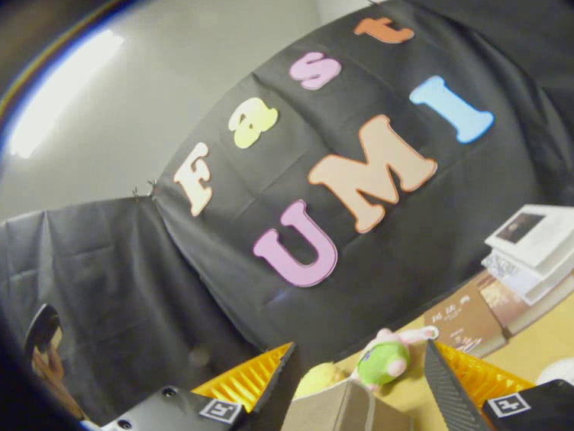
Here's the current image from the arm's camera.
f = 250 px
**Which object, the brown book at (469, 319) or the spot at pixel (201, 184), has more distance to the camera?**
spot at pixel (201, 184)

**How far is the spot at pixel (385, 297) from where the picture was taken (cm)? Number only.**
81.8

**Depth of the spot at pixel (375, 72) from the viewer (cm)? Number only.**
80.8

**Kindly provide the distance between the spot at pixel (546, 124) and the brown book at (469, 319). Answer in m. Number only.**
0.825

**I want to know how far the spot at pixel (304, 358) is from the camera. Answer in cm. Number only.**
97.2

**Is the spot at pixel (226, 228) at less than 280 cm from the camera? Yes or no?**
yes

